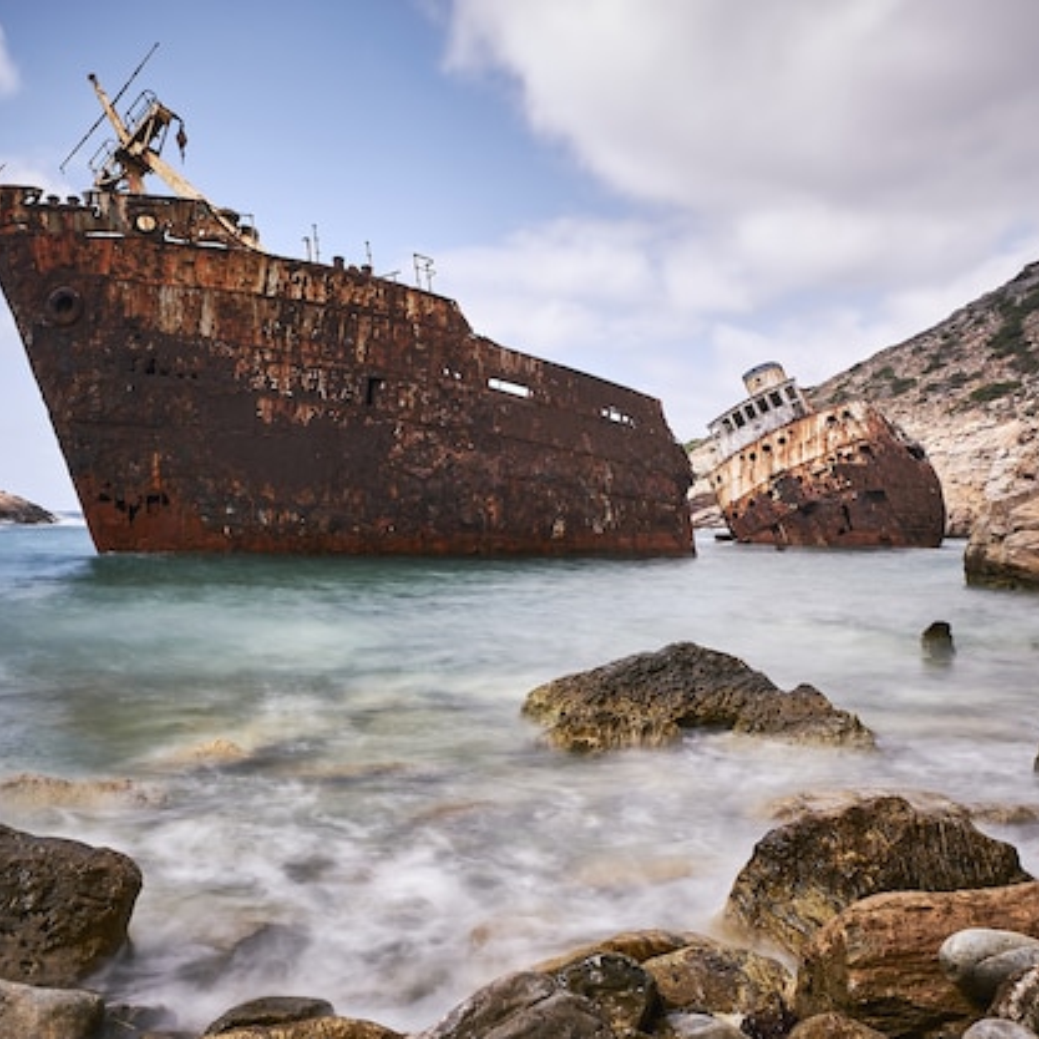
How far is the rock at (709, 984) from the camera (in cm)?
227.9
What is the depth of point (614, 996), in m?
2.08
